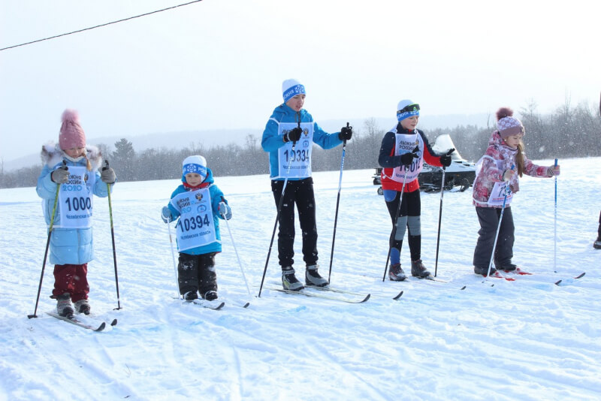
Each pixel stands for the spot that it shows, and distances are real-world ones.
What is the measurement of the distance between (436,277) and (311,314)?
2.04 meters

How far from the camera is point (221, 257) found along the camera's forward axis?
7316mm

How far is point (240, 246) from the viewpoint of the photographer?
8.67 m

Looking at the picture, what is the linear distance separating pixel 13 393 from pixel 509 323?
3098 millimetres

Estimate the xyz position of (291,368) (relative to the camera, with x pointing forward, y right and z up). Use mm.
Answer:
(2826, -50, -964)

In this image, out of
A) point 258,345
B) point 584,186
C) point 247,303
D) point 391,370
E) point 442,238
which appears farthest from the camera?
point 584,186

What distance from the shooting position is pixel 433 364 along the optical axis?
277 cm

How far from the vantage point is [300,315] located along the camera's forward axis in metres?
3.88

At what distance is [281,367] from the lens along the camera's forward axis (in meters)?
2.85

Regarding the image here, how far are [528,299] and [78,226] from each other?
12.7 ft

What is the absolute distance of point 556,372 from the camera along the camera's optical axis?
2.59 meters

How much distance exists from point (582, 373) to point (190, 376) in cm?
210

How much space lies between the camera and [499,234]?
5379 mm

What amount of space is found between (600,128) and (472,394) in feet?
190

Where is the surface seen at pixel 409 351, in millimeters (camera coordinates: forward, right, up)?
(2986, 659, -919)

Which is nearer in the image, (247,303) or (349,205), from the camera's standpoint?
(247,303)

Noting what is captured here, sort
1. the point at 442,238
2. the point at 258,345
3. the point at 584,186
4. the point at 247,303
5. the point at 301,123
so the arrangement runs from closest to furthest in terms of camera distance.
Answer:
the point at 258,345
the point at 247,303
the point at 301,123
the point at 442,238
the point at 584,186

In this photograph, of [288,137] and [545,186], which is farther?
[545,186]

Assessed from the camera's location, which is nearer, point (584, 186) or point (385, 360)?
point (385, 360)

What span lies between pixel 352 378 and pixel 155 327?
1813 millimetres

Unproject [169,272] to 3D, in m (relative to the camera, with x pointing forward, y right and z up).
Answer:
(6.49, -1.73, -0.96)

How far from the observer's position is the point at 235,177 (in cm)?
3850

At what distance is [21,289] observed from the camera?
5660mm
